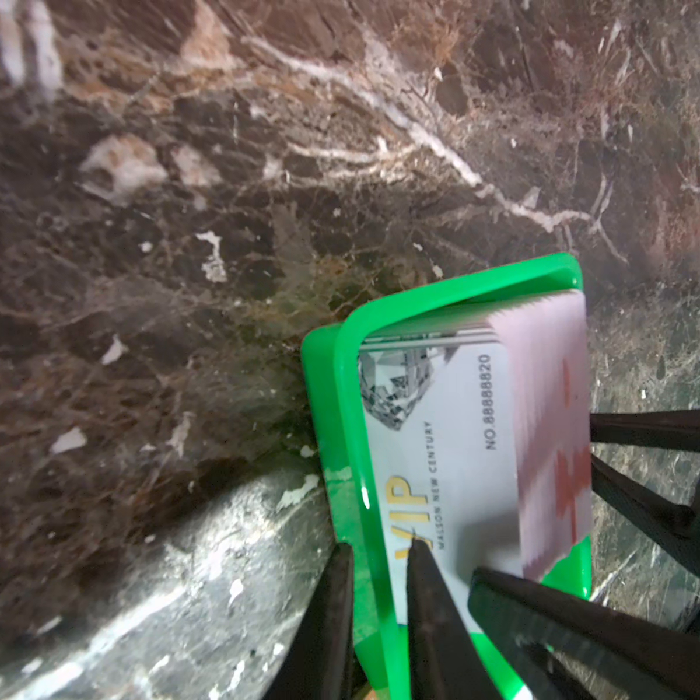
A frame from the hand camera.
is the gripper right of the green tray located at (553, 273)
no
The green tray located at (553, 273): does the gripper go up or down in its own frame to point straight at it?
up
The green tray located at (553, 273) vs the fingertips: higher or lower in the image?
higher
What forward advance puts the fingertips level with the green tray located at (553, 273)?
5.6 cm
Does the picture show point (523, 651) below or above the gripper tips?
below
